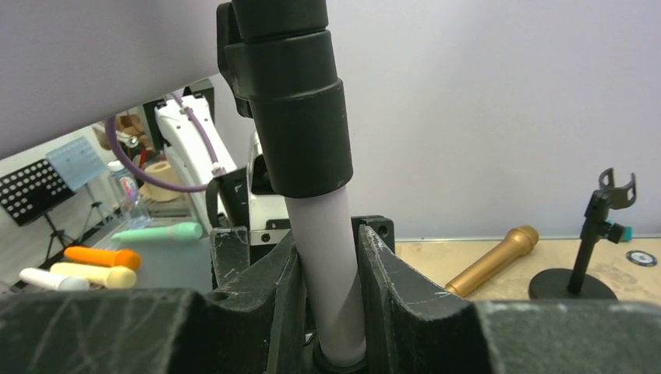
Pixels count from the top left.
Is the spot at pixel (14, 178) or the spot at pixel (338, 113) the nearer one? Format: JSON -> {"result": "spot at pixel (338, 113)"}
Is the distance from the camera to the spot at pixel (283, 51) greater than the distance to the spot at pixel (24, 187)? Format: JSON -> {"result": false}
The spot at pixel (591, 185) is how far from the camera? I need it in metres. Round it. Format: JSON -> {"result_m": 0.64}
